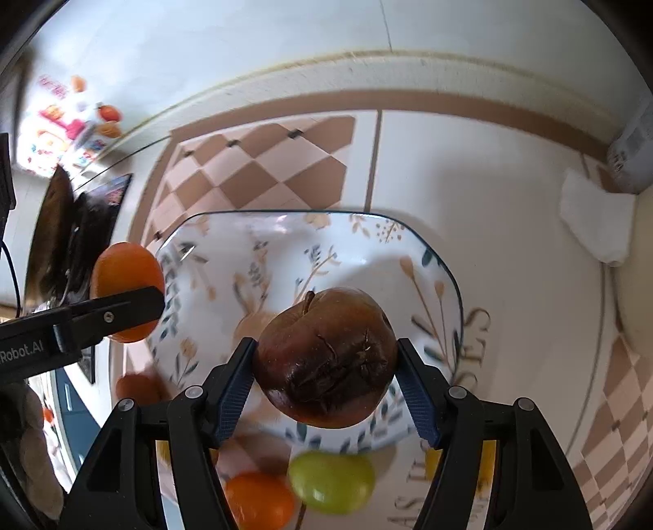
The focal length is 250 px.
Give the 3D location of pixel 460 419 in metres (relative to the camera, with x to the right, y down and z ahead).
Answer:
(0.039, 0.042, 0.057)

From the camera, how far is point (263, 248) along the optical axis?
0.646 feet

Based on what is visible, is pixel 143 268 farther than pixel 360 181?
No

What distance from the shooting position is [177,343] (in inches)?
8.21

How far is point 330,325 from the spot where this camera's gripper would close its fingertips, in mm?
47

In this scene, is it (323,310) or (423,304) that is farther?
(423,304)

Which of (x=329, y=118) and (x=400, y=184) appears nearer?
(x=400, y=184)

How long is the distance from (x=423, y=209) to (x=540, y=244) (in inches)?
4.02

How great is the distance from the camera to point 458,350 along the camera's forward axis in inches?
4.92

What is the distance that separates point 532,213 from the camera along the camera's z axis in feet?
0.48

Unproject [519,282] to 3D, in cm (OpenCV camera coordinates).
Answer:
(14.2, 0.4, 14.3)

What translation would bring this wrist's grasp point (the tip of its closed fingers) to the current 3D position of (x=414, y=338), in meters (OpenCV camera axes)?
(0.056, 0.003, 0.021)

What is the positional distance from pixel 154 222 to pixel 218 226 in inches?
5.98

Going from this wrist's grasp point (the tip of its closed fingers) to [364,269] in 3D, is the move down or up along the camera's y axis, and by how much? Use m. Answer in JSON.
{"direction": "up", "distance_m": 0.042}

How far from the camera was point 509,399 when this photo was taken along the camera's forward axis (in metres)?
0.13

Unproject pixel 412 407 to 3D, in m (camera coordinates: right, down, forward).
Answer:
(0.034, 0.050, 0.083)

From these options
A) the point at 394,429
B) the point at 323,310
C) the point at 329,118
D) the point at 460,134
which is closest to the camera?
the point at 323,310

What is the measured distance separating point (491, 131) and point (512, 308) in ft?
0.52

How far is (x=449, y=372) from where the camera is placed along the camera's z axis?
126 millimetres

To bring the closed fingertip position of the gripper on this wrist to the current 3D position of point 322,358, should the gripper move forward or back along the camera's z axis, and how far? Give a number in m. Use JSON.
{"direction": "back", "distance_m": 0.048}

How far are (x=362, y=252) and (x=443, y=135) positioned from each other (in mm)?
135

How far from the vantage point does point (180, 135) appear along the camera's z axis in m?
0.30

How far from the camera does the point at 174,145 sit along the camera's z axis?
29.8cm

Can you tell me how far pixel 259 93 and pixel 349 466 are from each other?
0.36 metres

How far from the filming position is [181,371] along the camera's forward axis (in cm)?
19.2

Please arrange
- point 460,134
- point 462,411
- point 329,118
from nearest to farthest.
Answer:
point 462,411
point 460,134
point 329,118

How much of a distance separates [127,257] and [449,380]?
0.20 meters
